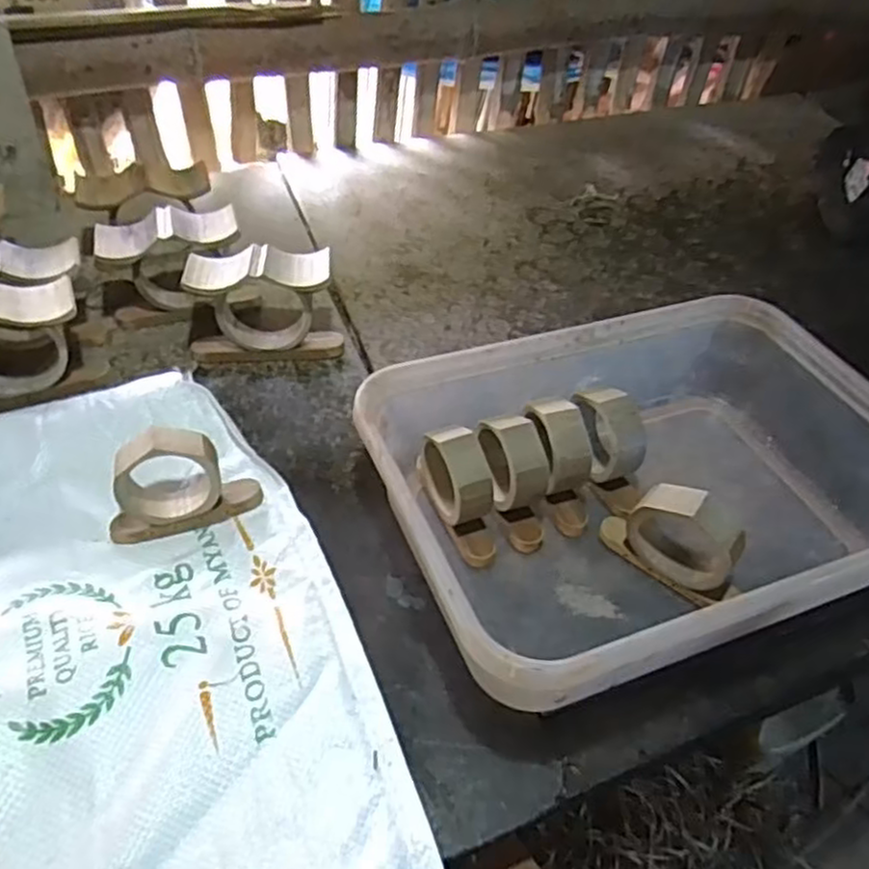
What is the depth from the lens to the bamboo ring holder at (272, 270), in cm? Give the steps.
Edge pixels: (179, 283), (328, 283)
Physical size across the line of sight ≈ 12.7 cm
Size in the image = 328 − 179 = 149 px
Focal length ≈ 730 px
Distance from the camera = focal length × physical size / size in the image = 730 × 12.7 / 149 = 62.2 cm
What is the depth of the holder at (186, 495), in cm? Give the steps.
Edge pixels: (112, 491), (263, 492)
Physical size across the line of sight ≈ 10.2 cm
Size in the image = √((263 − 112)² + (492 − 491)²) = 151 px
Distance from the camera = focal length × physical size / size in the image = 730 × 10.2 / 151 = 49.3 cm
